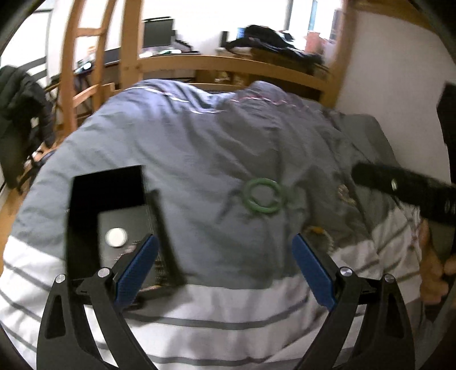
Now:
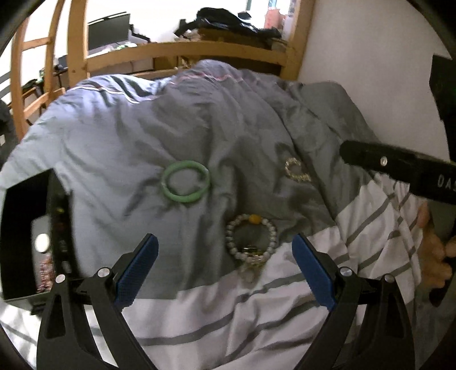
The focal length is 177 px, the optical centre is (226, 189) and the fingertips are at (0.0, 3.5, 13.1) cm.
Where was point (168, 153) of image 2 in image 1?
[246, 169]
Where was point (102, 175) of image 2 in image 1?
[186, 180]
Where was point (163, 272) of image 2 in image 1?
[256, 267]
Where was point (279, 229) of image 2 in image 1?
[335, 238]
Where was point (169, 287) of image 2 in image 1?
[261, 279]
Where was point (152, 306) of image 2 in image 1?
[249, 294]
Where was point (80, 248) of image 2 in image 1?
[179, 246]
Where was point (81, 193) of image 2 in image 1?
[167, 193]
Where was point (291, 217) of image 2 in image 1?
[344, 229]
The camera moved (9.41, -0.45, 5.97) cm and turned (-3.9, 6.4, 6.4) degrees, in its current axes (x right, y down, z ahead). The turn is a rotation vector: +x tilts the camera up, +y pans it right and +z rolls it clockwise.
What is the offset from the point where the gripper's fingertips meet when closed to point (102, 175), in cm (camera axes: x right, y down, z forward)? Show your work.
Match in image 1: (186, 180)
Lens distortion: too large to triangulate
Depth by eye ≈ 22.7 cm
Right of the camera ≈ -19.5 cm
Down from the camera ≈ -2.2 cm
From the fingertips = (right, down, depth) − fingertips = (-19.5, -2.2, 22.7) − (0.0, 3.5, 13.1) = (-19.5, -5.7, 9.6) cm
Would the fingertips close on that exact spot? no
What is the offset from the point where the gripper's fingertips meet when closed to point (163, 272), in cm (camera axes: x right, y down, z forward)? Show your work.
Match in image 1: (256, 267)
Lens distortion: too large to triangulate
Depth by eye ≈ 16.7 cm
Right of the camera ≈ -6.8 cm
Down from the camera ≈ 8.9 cm
From the fingertips = (right, down, depth) − fingertips = (-6.8, 8.9, 16.7) − (0.0, 3.5, 13.1) = (-6.8, 5.4, 3.6) cm
Would the fingertips close on that exact spot? no
